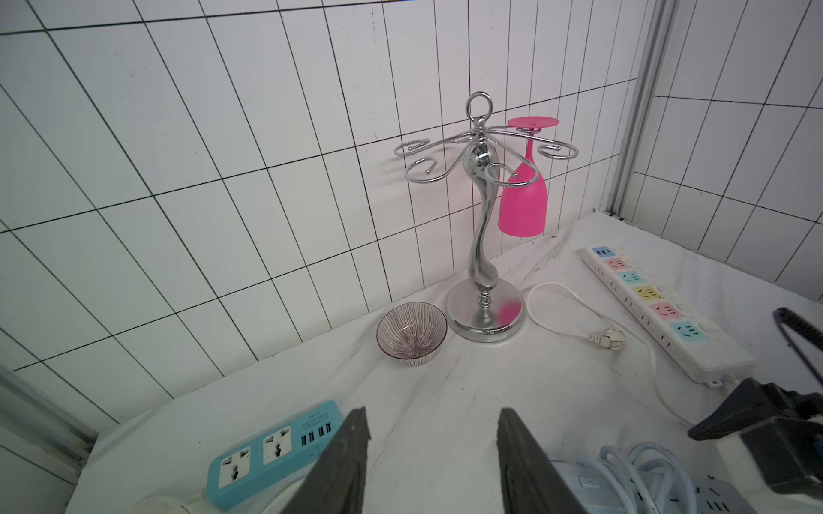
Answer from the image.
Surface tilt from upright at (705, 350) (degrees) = 89
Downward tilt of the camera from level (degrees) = 35
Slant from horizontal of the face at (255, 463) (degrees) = 3
